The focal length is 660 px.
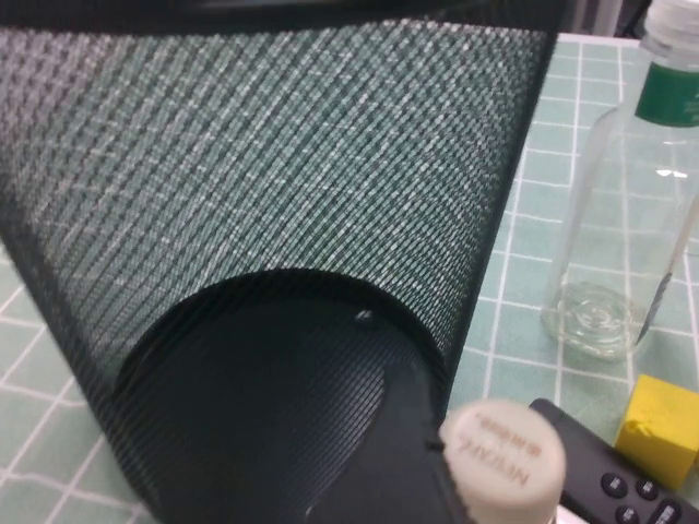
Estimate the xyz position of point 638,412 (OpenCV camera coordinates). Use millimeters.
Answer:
(138, 67, 314)

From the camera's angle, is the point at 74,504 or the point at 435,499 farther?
the point at 74,504

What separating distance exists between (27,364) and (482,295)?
28.1 cm

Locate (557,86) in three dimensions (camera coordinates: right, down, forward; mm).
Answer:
(193, -168, 604)

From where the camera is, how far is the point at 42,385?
1.257 feet

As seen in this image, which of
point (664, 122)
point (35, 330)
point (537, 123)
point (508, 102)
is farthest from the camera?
point (537, 123)

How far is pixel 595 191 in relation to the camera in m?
0.322

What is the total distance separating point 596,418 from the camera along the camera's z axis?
13.93 inches

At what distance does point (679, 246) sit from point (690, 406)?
0.253 ft

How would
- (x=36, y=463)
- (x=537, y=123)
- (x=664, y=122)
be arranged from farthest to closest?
(x=537, y=123) > (x=36, y=463) > (x=664, y=122)

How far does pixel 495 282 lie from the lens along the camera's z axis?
17.06 inches

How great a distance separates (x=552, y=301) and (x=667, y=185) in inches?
4.18

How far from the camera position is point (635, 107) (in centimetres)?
30.1

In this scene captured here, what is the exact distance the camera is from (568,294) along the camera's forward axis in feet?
1.218

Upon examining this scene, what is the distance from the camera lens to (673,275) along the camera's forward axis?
0.423 metres

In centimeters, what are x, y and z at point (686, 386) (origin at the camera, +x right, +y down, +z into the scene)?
(18.7, 6.4, 36.6)

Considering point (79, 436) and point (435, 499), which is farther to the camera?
point (79, 436)

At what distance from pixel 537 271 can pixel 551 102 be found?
0.714ft

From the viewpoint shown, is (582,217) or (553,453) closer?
(553,453)

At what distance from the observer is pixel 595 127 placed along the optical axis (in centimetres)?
31.9

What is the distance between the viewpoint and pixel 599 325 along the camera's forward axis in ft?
1.216

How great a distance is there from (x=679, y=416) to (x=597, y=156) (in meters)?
0.128

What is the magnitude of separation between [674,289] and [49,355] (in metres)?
0.385
